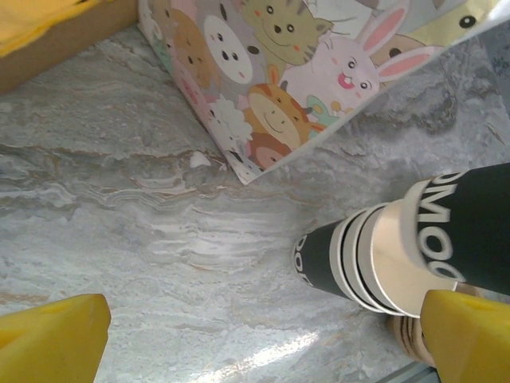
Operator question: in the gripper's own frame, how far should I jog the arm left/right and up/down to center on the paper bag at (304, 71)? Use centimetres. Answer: Right 2.4 cm, up 5.7 cm
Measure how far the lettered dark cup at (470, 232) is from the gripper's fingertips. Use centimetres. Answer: Around 12.1 cm
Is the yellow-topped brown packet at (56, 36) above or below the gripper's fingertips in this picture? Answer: Above
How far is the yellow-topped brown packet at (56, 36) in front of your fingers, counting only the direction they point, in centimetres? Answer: Around 22.4 cm
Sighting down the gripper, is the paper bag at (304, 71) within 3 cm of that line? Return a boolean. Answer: False
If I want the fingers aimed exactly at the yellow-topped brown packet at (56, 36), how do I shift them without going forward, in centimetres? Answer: Left 17.6 cm, up 7.8 cm
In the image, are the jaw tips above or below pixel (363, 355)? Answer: Above
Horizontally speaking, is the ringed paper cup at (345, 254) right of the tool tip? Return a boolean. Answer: True
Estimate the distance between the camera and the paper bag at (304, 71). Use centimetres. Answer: Around 18.2 cm
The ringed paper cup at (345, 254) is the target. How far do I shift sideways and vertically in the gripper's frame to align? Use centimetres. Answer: Right 6.5 cm, down 7.9 cm
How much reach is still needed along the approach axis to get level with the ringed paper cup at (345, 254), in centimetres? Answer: Around 13.2 cm
